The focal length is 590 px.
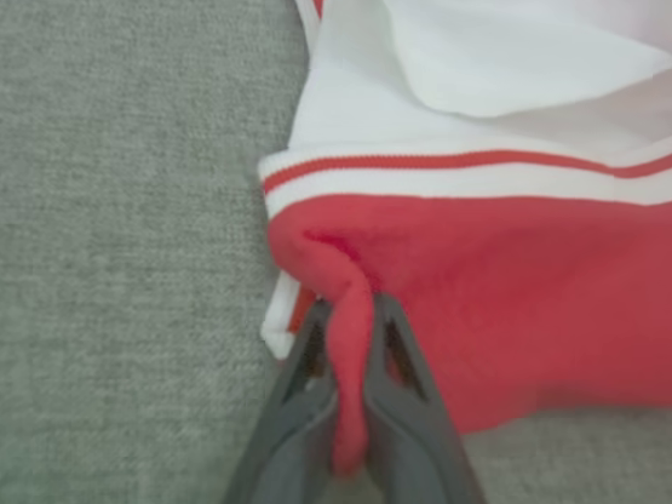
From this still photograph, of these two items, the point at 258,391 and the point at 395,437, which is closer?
the point at 395,437

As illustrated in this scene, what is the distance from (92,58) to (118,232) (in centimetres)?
4.9

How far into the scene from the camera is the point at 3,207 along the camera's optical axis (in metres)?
0.108

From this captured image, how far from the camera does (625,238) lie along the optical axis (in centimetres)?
12.9

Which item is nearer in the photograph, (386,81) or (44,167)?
(44,167)

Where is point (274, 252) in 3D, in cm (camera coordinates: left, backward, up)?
(1.2, -11.1, 0.0)

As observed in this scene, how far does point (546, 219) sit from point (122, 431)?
0.088m

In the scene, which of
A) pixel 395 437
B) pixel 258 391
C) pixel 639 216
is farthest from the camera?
pixel 639 216

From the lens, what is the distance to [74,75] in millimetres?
131

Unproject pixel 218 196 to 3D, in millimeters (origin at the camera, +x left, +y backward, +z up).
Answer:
(24, -123, 11)

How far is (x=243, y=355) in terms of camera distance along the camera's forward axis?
0.104 m

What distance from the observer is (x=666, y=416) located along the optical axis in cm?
12.5

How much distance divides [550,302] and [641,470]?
39 mm

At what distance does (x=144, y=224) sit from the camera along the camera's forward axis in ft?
0.374

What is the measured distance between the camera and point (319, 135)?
0.128 m

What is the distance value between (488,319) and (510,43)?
0.071 meters

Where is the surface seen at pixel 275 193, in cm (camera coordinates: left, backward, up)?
(1.2, -11.2, 1.1)

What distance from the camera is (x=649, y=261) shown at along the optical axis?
129 millimetres

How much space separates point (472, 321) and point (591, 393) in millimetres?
29

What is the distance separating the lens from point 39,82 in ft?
0.417

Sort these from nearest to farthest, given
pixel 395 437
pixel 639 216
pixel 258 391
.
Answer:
pixel 395 437 → pixel 258 391 → pixel 639 216

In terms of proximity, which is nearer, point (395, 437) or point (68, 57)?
point (395, 437)

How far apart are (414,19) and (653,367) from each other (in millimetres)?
95
